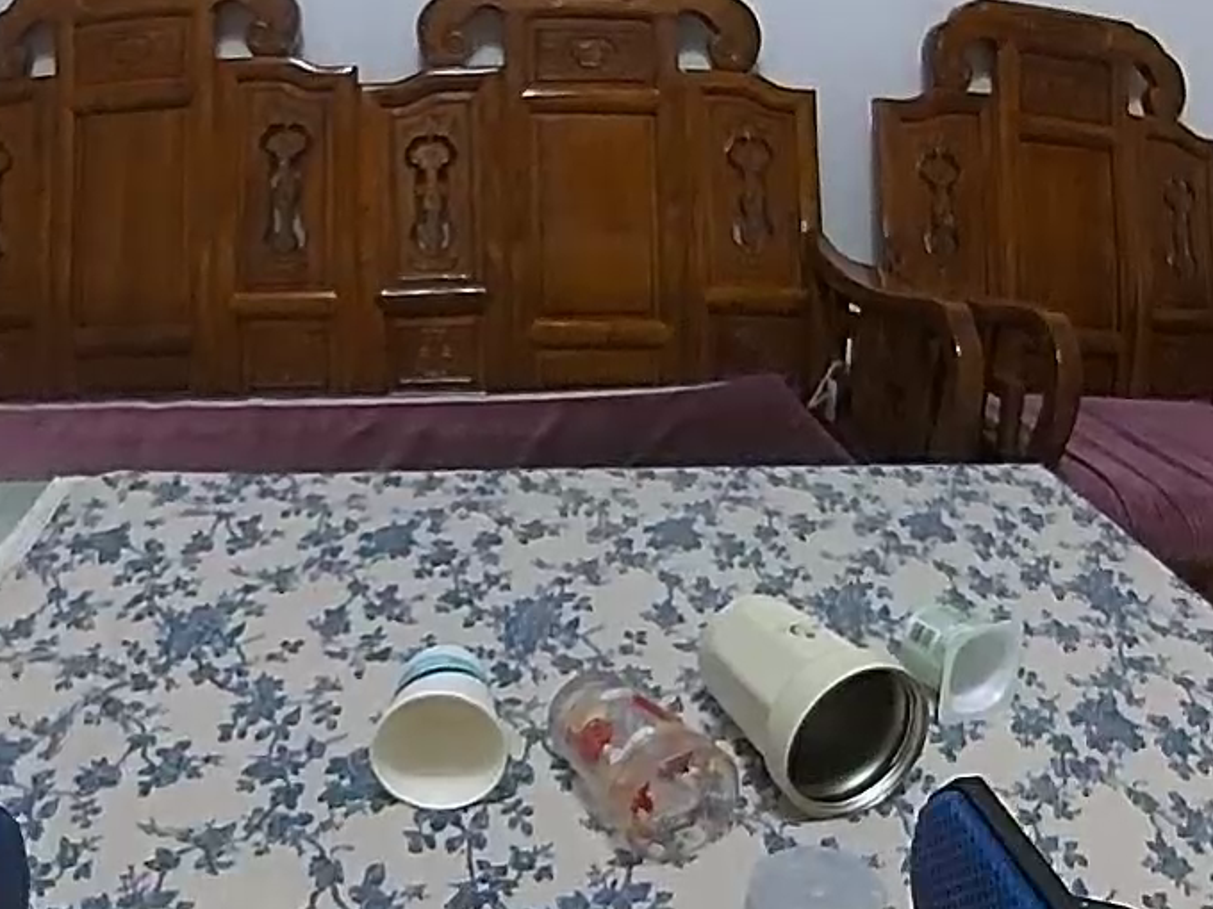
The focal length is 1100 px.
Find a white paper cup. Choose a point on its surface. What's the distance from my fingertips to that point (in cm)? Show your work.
Where the fingertips would meet: pixel (472, 772), depth ~ 13.1 cm
White paper cup: pixel (441, 737), depth ~ 56.6 cm
Forward = object depth - fingertip depth = 56.6 - 13.1 = 43.5 cm
Right of the fingertips ~ -1.7 cm
Down from the fingertips ~ 9.6 cm
Distance = sqrt(forward**2 + right**2 + down**2) = sqrt(43.5**2 + (-1.7)**2 + 9.6**2) = 44.6 cm
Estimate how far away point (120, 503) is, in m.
0.959
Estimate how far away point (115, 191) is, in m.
1.614
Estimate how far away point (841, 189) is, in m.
1.675
